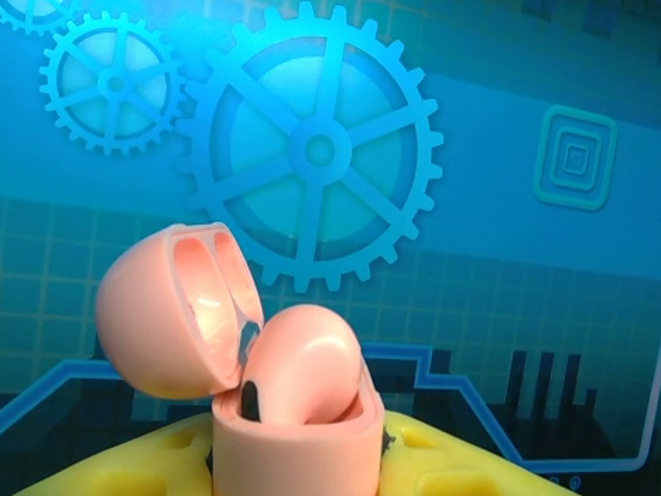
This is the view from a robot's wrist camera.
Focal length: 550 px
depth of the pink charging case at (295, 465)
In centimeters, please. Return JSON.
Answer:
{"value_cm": 6.3}
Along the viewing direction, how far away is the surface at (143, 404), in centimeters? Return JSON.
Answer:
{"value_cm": 51.7}
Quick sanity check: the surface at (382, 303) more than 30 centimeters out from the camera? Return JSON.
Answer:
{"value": true}
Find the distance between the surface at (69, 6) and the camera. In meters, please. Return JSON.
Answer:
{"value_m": 0.457}
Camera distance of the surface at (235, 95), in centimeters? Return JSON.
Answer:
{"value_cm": 52.2}
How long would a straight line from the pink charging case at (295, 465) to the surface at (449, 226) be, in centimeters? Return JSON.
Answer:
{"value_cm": 58.6}
